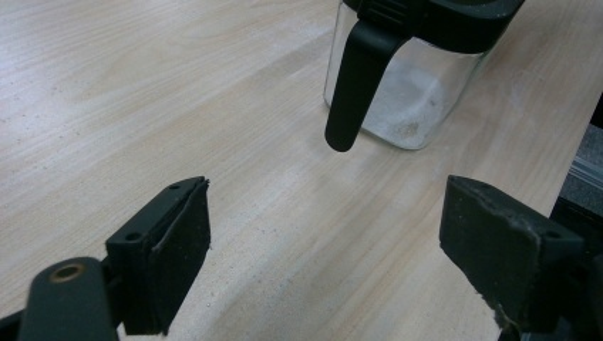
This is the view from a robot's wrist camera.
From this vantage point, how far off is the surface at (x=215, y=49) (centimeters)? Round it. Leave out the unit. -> 23
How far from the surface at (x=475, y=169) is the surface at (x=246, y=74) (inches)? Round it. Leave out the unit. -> 6
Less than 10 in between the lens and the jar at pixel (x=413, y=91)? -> yes
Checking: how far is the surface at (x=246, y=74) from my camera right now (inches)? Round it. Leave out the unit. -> 8
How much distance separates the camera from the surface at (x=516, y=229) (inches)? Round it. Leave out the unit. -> 3
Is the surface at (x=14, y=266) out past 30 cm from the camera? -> no
